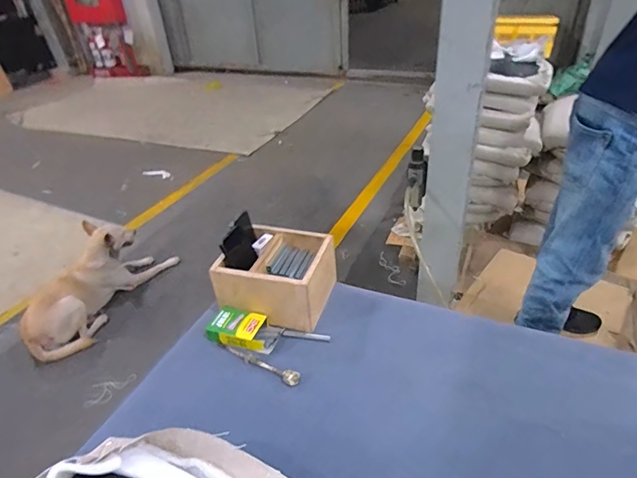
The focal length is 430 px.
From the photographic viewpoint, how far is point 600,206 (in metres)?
1.033

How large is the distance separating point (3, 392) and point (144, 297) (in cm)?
72.5

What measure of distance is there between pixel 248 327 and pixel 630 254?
6.541 feet

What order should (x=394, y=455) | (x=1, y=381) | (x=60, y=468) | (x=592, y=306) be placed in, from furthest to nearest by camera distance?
1. (x=1, y=381)
2. (x=592, y=306)
3. (x=394, y=455)
4. (x=60, y=468)

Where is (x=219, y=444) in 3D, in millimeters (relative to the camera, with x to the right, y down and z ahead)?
(-151, 313, 646)

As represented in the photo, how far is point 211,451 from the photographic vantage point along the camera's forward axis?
646mm

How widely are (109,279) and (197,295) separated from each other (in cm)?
45.4

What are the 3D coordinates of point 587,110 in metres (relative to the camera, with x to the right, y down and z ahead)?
(0.663, -0.314, 1.057)

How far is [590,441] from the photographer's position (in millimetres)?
673

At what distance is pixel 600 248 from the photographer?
1.078 m

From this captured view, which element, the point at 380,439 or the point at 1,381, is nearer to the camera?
the point at 380,439

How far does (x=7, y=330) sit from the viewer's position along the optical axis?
208.7 centimetres

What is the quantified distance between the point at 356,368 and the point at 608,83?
889 mm

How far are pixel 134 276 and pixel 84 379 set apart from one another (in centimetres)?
62.1

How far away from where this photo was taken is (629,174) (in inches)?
38.78

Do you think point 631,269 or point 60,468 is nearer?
point 60,468

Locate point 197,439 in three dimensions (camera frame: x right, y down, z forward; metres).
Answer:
(-0.187, 0.309, 0.656)

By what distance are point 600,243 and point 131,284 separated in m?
2.167

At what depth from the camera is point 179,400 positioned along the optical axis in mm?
810

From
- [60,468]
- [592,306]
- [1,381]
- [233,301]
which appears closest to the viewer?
[60,468]

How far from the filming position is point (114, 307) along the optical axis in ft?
7.293

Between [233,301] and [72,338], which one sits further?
[72,338]

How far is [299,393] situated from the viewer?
794mm
